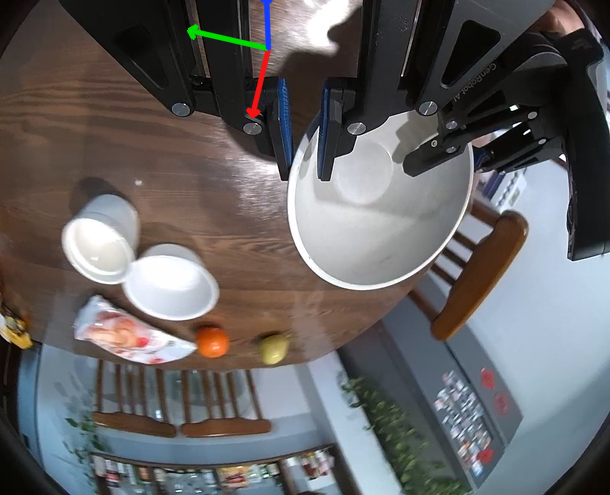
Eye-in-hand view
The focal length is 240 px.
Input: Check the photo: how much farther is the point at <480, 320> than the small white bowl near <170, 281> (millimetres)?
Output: 1040
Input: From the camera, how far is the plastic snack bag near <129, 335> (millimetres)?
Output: 264
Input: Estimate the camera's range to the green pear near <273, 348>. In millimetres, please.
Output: 413
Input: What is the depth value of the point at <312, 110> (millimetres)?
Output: 212
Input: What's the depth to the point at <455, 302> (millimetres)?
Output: 532
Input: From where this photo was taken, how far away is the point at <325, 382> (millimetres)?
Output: 1194
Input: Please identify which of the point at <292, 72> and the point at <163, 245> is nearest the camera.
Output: point at <292, 72>
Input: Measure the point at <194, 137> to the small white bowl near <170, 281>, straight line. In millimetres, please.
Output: 192
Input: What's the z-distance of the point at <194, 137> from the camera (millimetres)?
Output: 192
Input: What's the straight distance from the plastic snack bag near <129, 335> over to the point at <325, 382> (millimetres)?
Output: 1236
